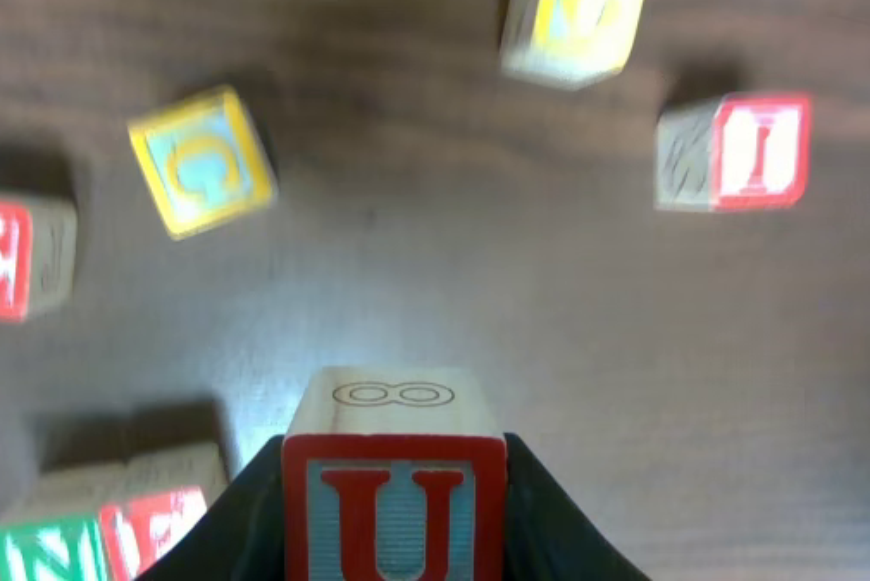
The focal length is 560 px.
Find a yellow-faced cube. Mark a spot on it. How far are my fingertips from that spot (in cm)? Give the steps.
Where the fingertips would meet: at (376, 470), depth ≈ 9.5 cm
Yellow-faced cube: at (202, 159), depth ≈ 14.7 cm
Forward = object depth − fingertip depth = 14.7 − 9.5 = 5.2 cm
Right of the fingertips ≈ -4.6 cm
Down from the fingertips ≈ -6.3 cm
Distance = √(forward² + right² + down²) = √(5.2² + (-4.6)² + (-6.3)²) = 9.4 cm
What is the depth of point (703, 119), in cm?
16.9
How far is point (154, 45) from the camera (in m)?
0.17
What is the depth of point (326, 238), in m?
0.18
